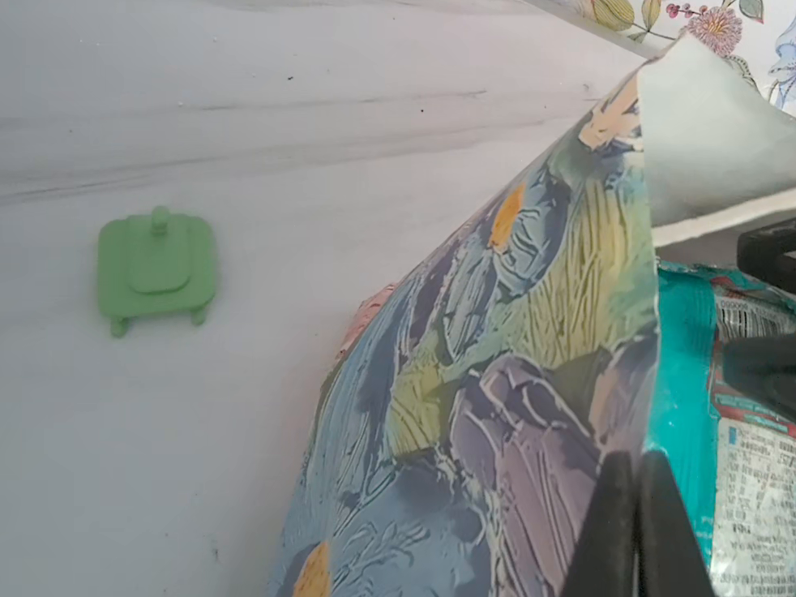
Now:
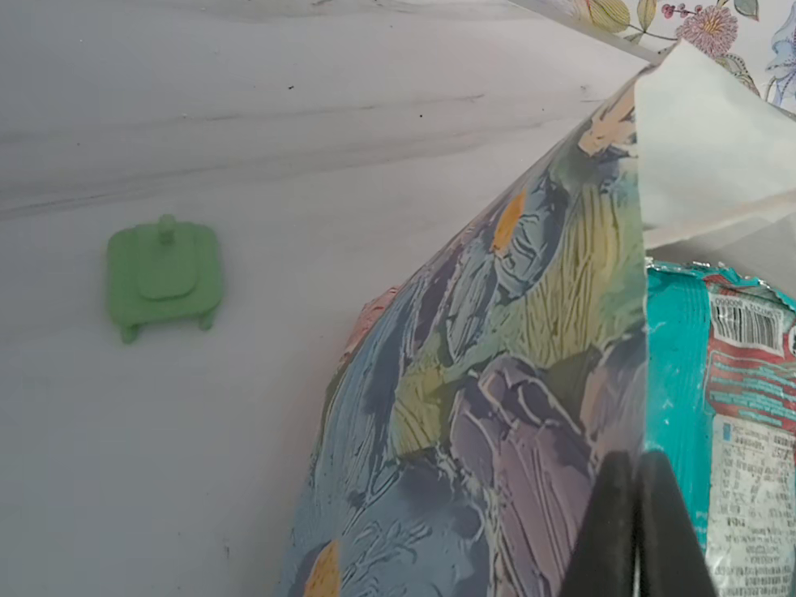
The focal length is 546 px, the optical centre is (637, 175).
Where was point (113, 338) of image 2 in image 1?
[103, 332]
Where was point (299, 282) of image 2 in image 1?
[295, 278]
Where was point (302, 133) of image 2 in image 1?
[301, 125]
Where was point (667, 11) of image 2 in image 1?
[672, 11]
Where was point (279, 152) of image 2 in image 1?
[277, 144]
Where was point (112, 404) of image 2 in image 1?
[100, 399]
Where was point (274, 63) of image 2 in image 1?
[273, 53]
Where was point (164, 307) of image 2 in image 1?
[156, 301]
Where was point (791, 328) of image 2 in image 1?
moved
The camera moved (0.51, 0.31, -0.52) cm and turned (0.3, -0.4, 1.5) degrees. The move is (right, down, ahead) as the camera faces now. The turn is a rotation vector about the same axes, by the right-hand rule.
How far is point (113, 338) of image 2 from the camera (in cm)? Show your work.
In image 1: (103, 332)
Lens distortion: small, but non-square pixels can throw off triangulation
Depth by eye ≈ 26.2 cm
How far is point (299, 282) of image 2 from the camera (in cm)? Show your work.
In image 1: (295, 278)
Lens distortion: small
Without the rotation = (295, 278) rotated by (-0.3, 0.4, -1.5) degrees = (303, 289)
Disparity in y = 289 - 282 = 7 px, too small to triangulate
Depth by eye ≈ 32.1 cm
